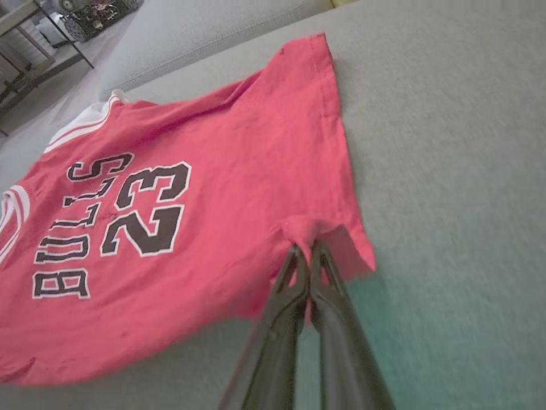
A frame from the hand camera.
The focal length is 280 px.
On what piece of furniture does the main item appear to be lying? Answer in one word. Sofa
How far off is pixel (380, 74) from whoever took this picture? 25.0 centimeters
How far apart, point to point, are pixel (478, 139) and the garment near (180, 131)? 25.9 centimeters
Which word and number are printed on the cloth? BULLS and 23
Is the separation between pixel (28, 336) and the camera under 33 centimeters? yes
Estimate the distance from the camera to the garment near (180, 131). 29.5 centimeters
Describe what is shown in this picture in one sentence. A gripper pinches the edge of a red sleeveless Bulls jersey spread out on a grey upholstered surface.
